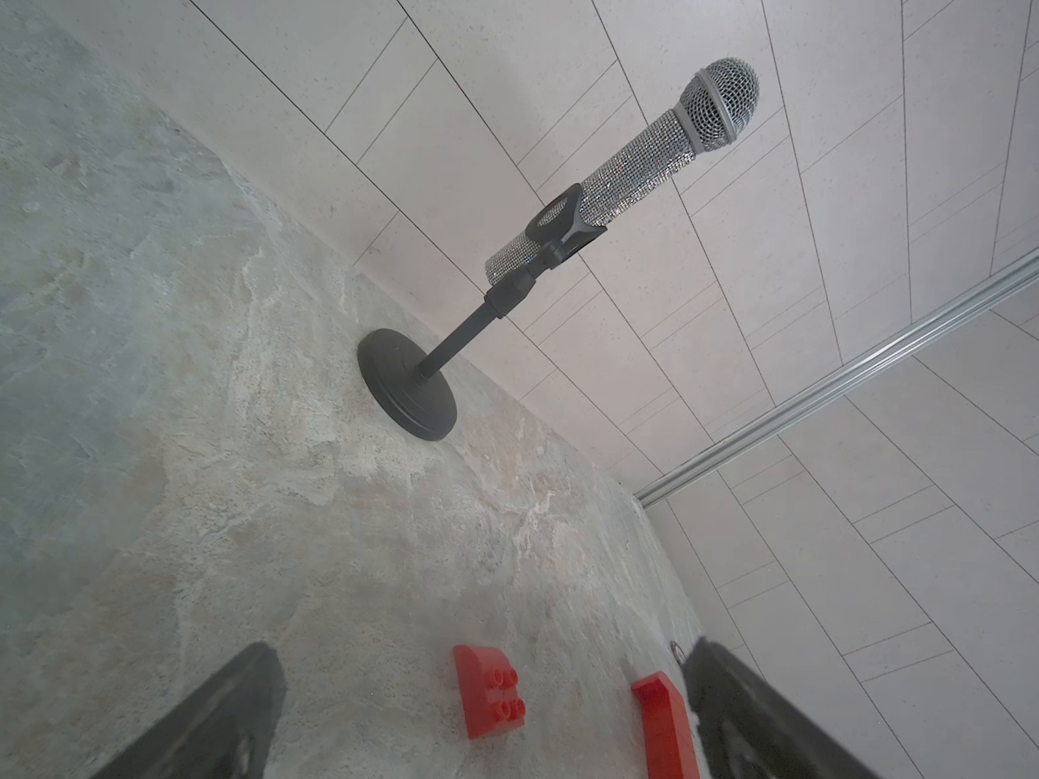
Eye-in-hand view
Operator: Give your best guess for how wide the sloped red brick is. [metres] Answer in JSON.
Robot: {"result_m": 0.035}
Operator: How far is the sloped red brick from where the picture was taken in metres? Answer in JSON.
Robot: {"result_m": 0.244}
